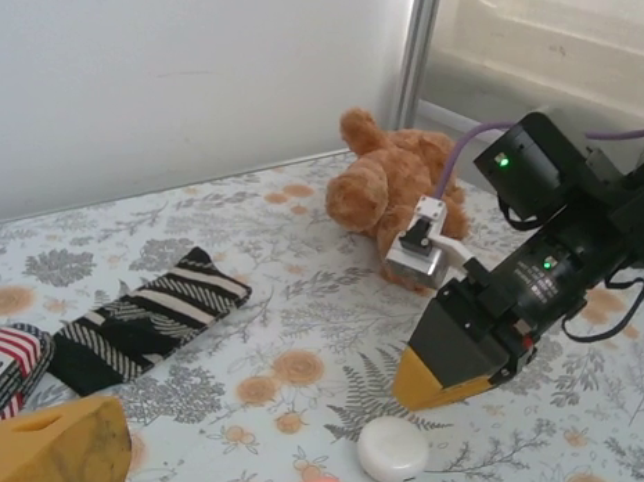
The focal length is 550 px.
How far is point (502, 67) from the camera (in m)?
0.904
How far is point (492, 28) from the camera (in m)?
0.898
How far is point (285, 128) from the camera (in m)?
0.845
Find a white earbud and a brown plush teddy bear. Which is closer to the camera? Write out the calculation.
White earbud: pixel (392, 448), depth ≈ 36.8 cm
Brown plush teddy bear: pixel (374, 197), depth ≈ 52.6 cm
Depths: 36.8 < 52.6
Closer to the camera: white earbud
